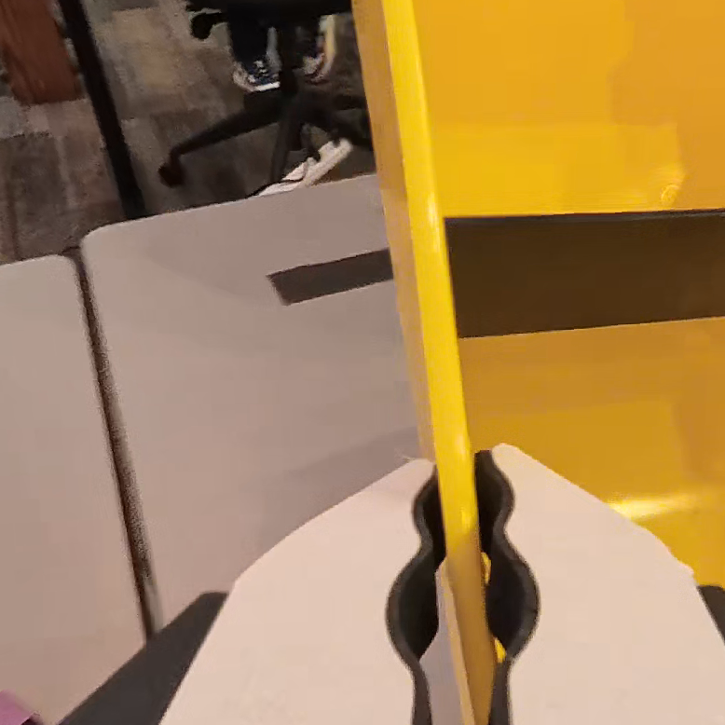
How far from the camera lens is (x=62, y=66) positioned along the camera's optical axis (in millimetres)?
2775

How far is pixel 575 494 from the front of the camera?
0.108 metres

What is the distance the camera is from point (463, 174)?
0.239 m

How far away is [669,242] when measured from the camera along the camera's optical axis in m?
0.173

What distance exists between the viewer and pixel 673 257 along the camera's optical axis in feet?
0.593

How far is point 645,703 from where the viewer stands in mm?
69

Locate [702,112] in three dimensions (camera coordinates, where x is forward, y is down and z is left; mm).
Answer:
(249, -77, -111)

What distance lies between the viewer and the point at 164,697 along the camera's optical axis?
77 millimetres

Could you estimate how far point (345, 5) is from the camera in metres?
1.872

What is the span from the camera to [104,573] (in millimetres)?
471
